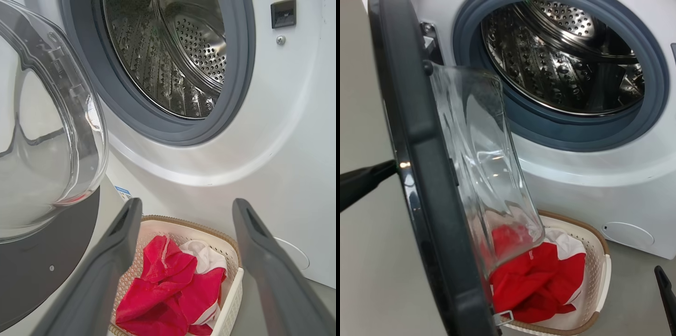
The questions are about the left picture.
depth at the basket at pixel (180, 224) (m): 0.502
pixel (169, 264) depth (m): 0.446
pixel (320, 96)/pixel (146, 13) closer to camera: pixel (320, 96)
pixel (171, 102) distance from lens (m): 0.549
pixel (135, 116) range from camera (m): 0.469
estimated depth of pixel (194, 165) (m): 0.439
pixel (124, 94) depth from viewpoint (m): 0.489
